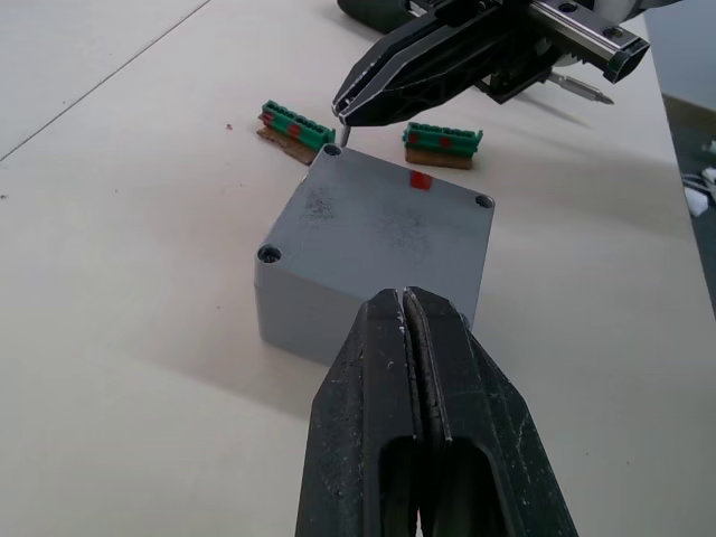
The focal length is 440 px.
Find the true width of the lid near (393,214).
I'd put it at 6.7 centimeters.
